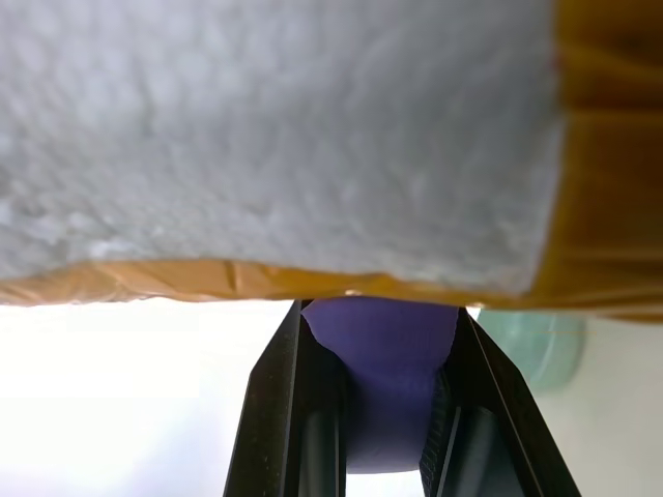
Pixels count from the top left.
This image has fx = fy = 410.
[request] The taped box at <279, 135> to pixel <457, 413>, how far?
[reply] 5 centimeters
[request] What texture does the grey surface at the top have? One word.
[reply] Bumpy
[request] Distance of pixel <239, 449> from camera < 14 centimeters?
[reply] yes
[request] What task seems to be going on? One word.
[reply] Grasping
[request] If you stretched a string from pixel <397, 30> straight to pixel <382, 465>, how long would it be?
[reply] 7 centimeters
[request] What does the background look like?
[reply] The background is a bright, plain white surface.
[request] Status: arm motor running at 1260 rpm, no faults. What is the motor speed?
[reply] The motor speed is 1260 rpm.
